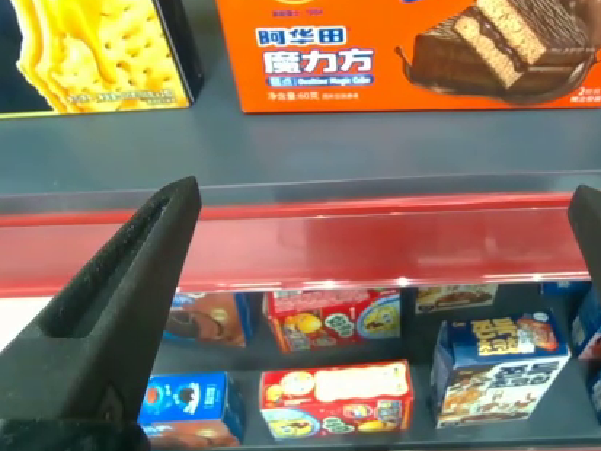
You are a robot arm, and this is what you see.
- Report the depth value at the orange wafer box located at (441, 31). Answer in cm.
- 19.9 cm from the camera.
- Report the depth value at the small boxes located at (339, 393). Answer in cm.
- 44.9 cm from the camera.
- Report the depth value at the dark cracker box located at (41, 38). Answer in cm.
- 21.9 cm from the camera.
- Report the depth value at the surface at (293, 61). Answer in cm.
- 21.5 cm from the camera.
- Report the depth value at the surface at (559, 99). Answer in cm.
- 21.7 cm from the camera.
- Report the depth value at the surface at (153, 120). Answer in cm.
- 24.3 cm from the camera.
